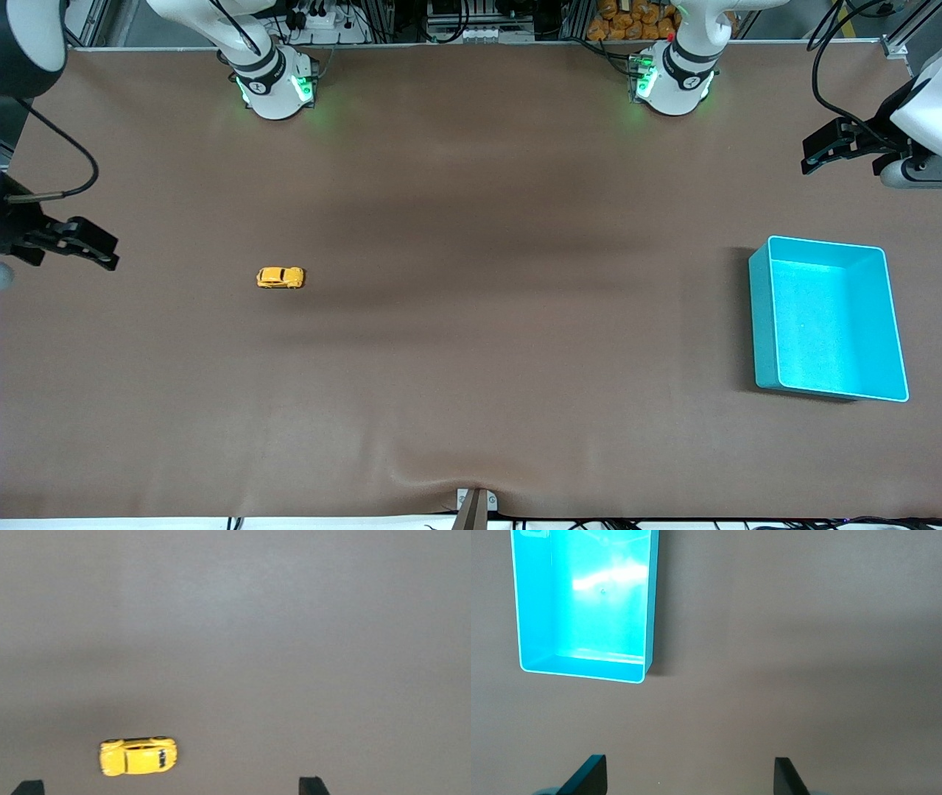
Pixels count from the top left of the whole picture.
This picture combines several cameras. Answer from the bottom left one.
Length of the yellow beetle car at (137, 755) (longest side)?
About 10.7 centimeters.
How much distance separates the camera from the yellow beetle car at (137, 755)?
Estimated at 58.4 centimeters.
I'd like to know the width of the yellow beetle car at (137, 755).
Maybe 4.8 centimeters.
